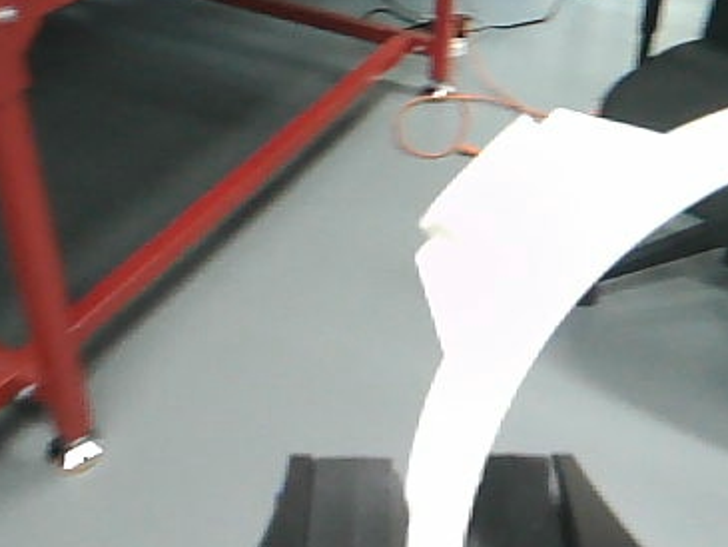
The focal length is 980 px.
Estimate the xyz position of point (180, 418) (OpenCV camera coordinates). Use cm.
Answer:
(-29.3, 23.3, 161.5)

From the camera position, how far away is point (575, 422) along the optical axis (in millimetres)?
1610

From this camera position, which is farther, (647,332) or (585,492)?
(647,332)

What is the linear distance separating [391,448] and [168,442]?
34.9 centimetres

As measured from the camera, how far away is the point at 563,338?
1.77m

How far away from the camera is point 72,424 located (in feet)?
4.81

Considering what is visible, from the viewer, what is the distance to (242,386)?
1672mm

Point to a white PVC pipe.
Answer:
(531, 242)

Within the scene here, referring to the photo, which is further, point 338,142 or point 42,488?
point 338,142

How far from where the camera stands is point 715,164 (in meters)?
0.10

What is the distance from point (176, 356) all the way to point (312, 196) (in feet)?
1.79

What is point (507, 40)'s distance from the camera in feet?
9.12

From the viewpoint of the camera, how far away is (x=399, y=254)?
77.25 inches

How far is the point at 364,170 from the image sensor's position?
2.22 m

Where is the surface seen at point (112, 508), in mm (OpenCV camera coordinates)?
(-364, 341, 1475)

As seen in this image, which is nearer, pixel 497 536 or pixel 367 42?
pixel 497 536

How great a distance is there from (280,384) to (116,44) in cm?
136.4

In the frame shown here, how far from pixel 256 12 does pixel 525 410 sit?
1430mm
